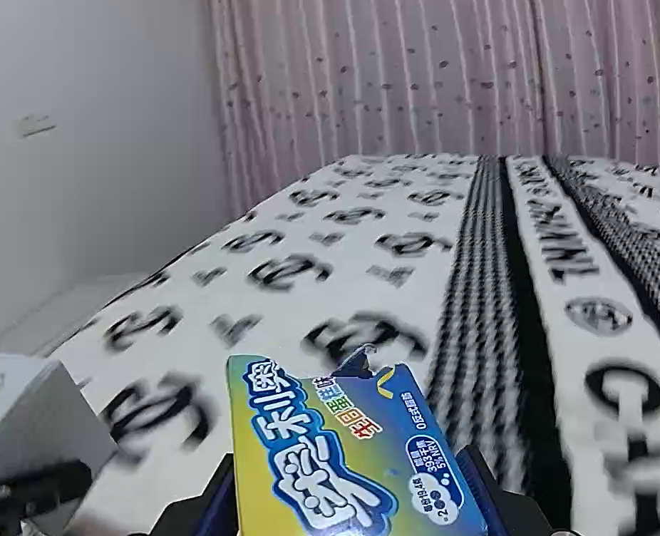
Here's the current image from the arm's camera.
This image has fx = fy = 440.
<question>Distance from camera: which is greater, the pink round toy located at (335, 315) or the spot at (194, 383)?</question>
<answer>This image doesn't seem to have a pink round toy in it.</answer>
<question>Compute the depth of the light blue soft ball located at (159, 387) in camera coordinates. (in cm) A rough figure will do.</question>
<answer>This image doesn't seem to have a light blue soft ball in it.</answer>
